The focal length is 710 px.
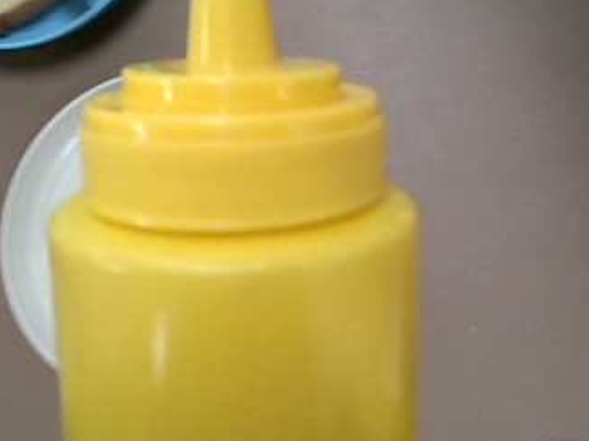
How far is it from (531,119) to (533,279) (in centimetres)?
9.6

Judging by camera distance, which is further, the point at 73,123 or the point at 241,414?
the point at 73,123

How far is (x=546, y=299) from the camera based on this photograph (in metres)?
0.407

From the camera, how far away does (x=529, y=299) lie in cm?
40.9

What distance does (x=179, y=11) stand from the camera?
1.506 ft

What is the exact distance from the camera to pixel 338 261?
8.1 cm

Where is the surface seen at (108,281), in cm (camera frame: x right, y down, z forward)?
(-2.1, 0.7, 8.0)

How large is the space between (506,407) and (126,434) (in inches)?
14.18

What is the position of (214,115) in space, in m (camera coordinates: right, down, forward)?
(-0.009, -0.012, 0.079)

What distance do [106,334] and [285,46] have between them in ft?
1.264

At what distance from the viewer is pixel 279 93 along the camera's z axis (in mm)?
82

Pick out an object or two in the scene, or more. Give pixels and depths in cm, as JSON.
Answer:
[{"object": "bottle", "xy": [228, 323], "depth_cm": 7.8}]

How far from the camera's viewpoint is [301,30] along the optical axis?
1.461 feet

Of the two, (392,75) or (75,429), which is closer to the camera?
(75,429)

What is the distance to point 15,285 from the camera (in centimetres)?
43.8

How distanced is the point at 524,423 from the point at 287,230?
14.39 inches

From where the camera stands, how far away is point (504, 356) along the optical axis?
1.340ft

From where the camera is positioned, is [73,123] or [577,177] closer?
[577,177]
